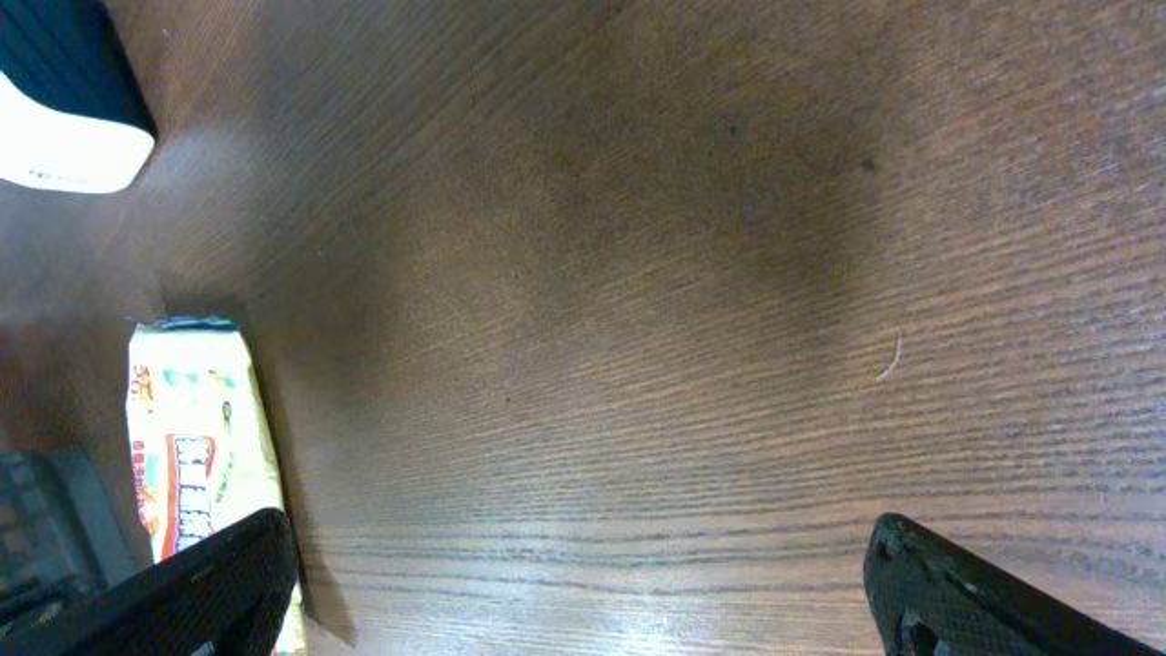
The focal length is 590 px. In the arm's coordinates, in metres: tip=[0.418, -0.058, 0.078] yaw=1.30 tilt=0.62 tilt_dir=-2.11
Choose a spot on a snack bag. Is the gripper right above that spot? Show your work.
Snack bag: at (201, 438)
Where the gripper would land: (758, 383)
Gap right in the image ≈ -0.323 m
Gap up in the image ≈ -0.102 m
Image right, in the arm's axes = (cos(yaw), sin(yaw)) = (cos(1.30), sin(1.30)) = (0.267, 0.964)
Image up, in the arm's axes = (-sin(yaw), cos(yaw)) = (-0.964, 0.267)
Move = gap right × image right + gap up × image up = -0.323 × (0.267, 0.964) + (-0.102) × (-0.964, 0.267) = (0.012, -0.339) m
New position = tip + move = (0.418, -0.058) + (0.012, -0.339) = (0.430, -0.397) m
Distance to move = √(0.012² + (-0.339)²) = 0.339 m
Lined up (within 0.02 m)? 0.339 ≥ 0.02, so no
